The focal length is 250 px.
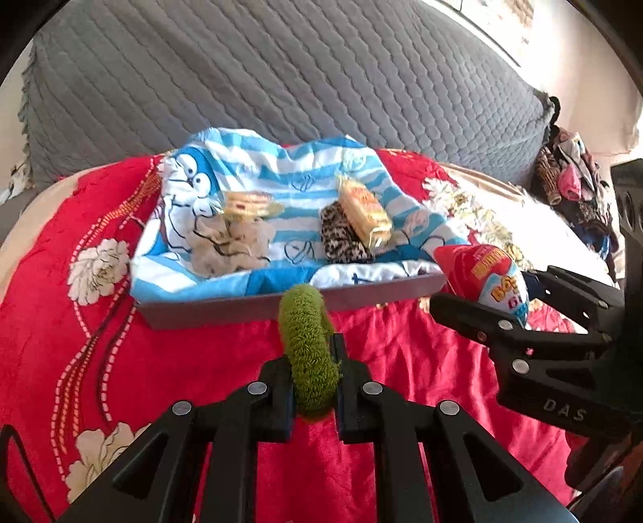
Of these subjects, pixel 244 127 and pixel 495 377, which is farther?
pixel 244 127

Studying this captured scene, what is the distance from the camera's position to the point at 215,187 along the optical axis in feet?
1.011

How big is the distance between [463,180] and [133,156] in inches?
33.96

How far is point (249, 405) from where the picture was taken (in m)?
0.070

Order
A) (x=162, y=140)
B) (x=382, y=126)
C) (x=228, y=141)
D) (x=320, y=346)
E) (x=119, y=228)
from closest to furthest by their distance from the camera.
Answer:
(x=320, y=346), (x=119, y=228), (x=228, y=141), (x=162, y=140), (x=382, y=126)

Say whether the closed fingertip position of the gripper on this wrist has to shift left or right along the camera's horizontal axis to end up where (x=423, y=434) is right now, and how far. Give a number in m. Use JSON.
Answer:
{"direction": "right", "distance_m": 0.034}

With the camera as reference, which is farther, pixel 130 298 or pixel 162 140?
pixel 162 140

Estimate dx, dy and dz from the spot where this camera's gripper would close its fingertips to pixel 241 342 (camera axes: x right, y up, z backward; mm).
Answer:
(-64, -21, -65)

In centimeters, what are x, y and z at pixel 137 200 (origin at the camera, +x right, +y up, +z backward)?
(-26.2, 10.8, -27.8)

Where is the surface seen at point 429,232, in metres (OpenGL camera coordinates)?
(0.120, 0.047, -0.249)

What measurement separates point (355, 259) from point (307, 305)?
0.490 feet

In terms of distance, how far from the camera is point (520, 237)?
1.478 feet

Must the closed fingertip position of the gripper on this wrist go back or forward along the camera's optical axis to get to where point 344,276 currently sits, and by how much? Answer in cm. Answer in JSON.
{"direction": "forward", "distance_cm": 7.3}

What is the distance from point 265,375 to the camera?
0.088 metres

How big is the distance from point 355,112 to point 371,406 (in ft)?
2.164

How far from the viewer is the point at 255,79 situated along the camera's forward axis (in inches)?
16.27

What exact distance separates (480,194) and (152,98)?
0.856 meters

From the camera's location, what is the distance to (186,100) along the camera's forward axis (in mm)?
387

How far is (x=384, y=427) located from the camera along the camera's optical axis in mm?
60

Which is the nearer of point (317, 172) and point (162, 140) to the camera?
point (317, 172)

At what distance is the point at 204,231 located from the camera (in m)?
0.218

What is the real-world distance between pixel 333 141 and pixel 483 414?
37.4 cm

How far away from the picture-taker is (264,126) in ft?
1.620

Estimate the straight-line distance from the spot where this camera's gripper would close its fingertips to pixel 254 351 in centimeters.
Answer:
8.5

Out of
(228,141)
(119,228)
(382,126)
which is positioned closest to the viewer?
(119,228)

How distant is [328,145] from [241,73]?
328mm

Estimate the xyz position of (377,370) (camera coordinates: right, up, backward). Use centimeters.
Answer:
(4.9, -7.8, -19.0)
